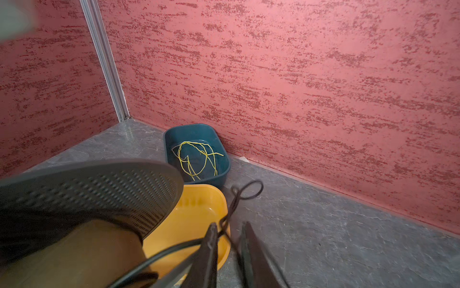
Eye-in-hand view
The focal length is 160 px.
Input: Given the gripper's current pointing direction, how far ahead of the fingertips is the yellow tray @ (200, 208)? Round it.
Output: 9 inches.
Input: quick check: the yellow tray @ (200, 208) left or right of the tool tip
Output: Left.
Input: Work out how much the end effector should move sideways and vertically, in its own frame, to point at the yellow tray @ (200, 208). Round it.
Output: 2 inches left; 9 inches down.
